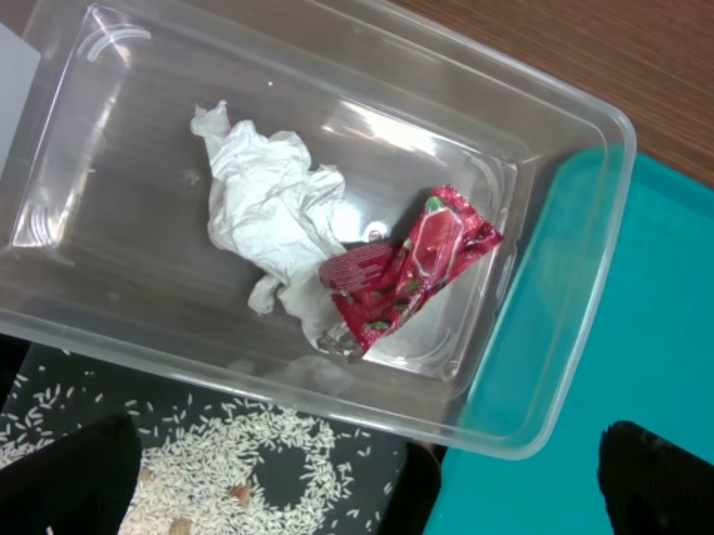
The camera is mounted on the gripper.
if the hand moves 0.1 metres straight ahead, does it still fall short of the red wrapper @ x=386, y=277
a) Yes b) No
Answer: a
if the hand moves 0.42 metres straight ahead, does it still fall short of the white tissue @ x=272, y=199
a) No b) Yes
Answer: a
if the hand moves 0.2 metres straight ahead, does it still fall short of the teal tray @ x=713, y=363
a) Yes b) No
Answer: a
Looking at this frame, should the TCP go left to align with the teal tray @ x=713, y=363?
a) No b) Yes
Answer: a
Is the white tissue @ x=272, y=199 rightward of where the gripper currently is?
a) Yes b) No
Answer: b
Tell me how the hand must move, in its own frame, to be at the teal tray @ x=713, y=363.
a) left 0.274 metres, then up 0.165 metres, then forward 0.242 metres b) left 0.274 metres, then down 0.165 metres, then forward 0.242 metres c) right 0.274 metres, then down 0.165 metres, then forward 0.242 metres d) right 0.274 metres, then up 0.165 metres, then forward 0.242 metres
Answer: c
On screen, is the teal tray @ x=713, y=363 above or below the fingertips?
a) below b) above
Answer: b
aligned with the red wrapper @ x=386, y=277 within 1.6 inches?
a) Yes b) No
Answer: b
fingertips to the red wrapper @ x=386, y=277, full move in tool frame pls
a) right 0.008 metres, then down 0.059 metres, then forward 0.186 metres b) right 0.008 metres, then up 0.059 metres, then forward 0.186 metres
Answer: a
